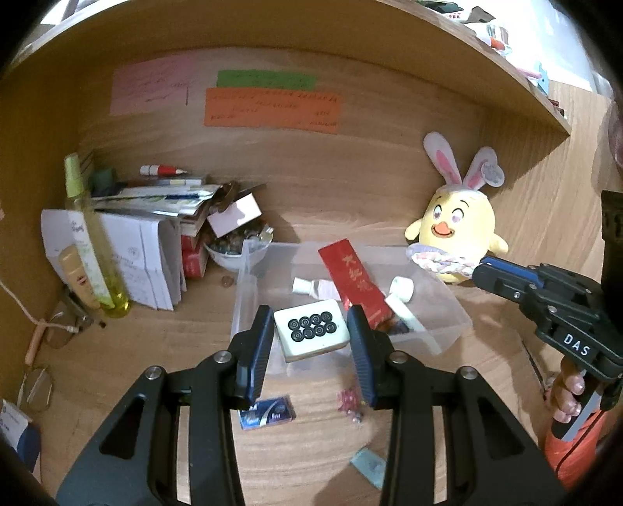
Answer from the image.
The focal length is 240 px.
1. Depth to the dark blue packet near (266, 412), please. (in cm) No need to be exact.
19 cm.
2. Has the yellow bunny-eared chick plush near (455, 230) got more than 50 cm of space between it and the camera? (Y/N)
N.
3. Please report the distance between the lens and the white mahjong tile near (309, 333). (in cm) No need to be exact.
11 cm.
